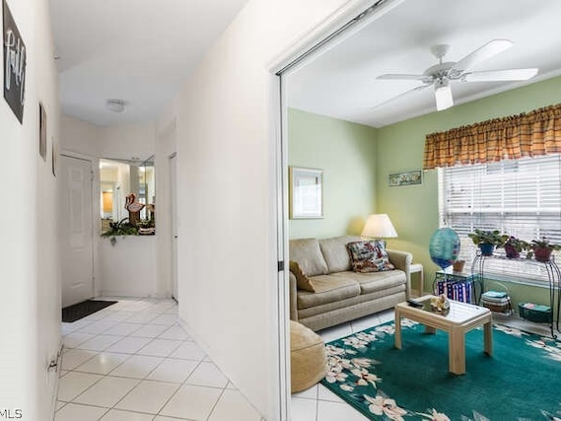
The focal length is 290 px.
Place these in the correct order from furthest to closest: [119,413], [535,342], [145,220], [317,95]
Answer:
[145,220] → [317,95] → [535,342] → [119,413]

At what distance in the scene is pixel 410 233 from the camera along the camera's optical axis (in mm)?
4430

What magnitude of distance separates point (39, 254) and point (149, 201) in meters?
3.36

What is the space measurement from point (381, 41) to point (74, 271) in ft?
14.9

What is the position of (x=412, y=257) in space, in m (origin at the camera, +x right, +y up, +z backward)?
(1.91, -0.69, -4.31)

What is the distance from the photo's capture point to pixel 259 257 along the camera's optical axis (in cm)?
174

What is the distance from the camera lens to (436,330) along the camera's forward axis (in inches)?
118

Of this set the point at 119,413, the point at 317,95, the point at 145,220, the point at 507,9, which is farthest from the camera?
the point at 145,220

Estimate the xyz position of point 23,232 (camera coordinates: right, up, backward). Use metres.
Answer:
(-0.85, -0.07, -0.92)

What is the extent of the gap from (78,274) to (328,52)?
13.8ft

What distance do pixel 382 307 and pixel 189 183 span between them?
8.57 feet

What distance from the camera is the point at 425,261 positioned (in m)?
4.22

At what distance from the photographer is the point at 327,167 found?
4.35m

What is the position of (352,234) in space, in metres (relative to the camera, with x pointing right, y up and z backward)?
(1.12, -0.37, -4.61)

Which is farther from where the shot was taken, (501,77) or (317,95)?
(317,95)

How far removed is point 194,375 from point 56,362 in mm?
977

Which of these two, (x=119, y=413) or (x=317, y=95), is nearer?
(x=119, y=413)

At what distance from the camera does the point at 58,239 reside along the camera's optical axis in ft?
7.86

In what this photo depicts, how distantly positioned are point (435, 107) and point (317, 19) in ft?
11.2

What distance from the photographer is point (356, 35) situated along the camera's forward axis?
2.34 m

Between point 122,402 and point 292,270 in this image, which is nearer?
point 122,402

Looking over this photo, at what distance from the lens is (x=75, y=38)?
2168 mm

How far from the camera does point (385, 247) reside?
13.6ft
